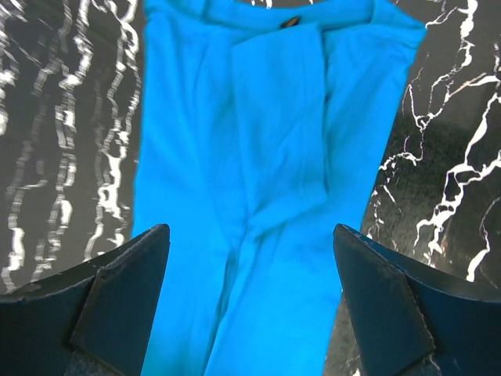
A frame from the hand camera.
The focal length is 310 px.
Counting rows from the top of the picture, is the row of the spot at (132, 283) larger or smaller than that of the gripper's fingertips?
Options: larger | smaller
larger
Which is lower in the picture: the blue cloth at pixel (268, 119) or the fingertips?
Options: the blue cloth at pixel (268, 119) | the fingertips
the fingertips
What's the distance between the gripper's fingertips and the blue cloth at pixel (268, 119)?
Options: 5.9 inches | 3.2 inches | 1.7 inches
5.9 inches
